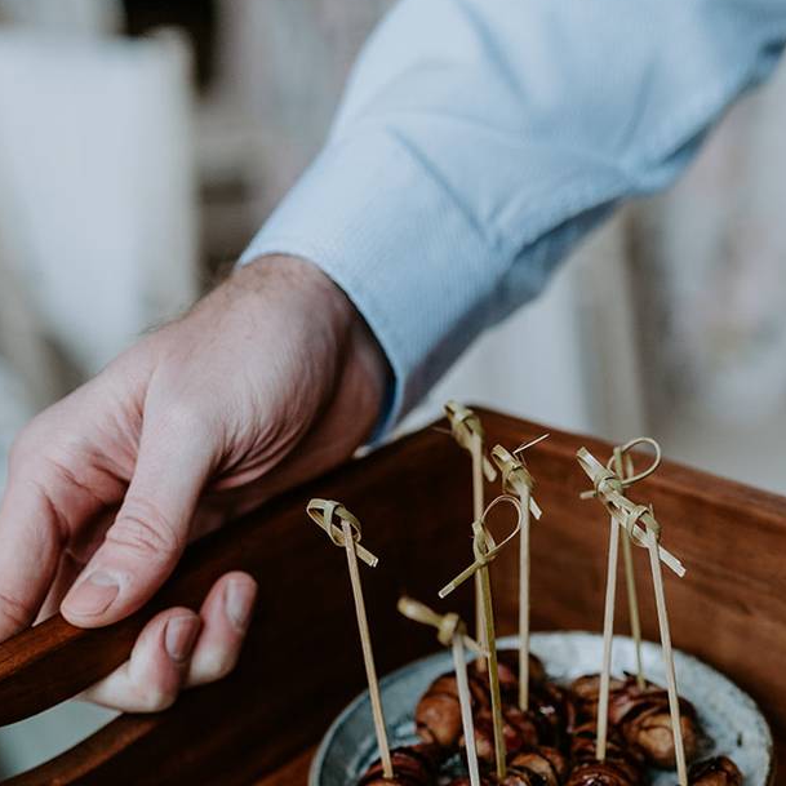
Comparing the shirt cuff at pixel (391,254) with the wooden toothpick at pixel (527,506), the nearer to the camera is the wooden toothpick.
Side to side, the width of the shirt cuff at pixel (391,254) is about 8.4 centimeters.
